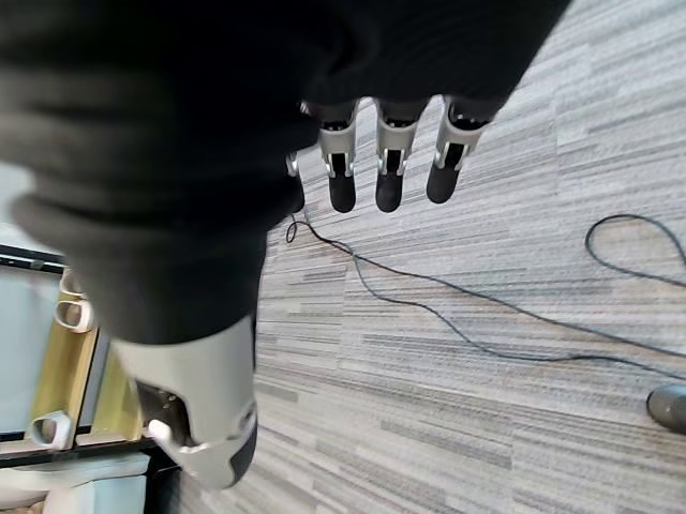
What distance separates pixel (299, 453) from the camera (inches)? 36.4 in
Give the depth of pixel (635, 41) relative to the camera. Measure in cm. 55.5 cm
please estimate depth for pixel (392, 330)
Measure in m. 0.792 m
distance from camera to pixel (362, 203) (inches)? 36.9 in
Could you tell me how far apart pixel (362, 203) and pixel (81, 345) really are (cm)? 96.0 cm
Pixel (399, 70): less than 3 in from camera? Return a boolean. True
